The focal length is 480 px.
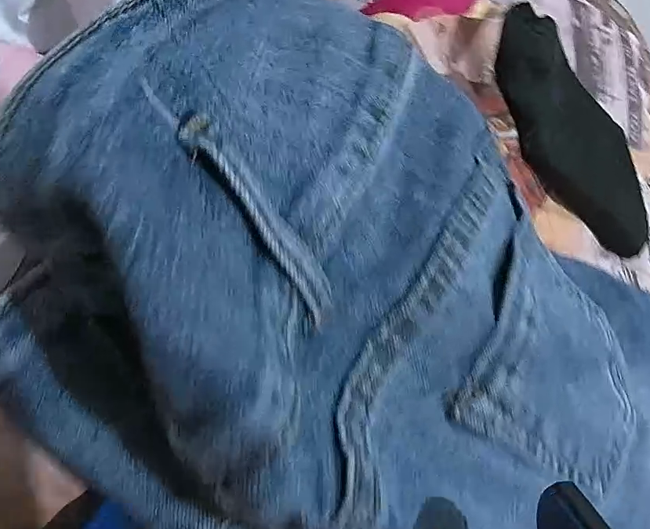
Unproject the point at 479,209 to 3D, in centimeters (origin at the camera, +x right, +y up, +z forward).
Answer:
(4.8, 1.8, 14.5)

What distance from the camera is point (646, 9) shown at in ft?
3.54

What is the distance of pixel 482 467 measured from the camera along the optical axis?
125 mm

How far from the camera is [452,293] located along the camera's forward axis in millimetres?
129

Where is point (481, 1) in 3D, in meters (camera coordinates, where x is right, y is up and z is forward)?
(0.108, 0.194, 0.296)

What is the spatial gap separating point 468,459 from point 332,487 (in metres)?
0.05

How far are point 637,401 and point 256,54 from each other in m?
0.24

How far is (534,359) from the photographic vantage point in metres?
0.14

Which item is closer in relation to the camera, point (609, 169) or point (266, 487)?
point (266, 487)

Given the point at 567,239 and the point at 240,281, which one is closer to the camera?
the point at 240,281

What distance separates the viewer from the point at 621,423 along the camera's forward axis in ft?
0.62

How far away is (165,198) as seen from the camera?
7.5cm

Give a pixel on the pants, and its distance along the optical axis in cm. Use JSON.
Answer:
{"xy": [304, 282], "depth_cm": 10.1}

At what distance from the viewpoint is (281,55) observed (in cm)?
11.6

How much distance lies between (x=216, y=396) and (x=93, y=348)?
29mm

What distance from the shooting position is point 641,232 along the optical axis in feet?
1.26

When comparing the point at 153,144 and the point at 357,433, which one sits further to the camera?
the point at 357,433

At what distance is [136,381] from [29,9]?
0.30 metres
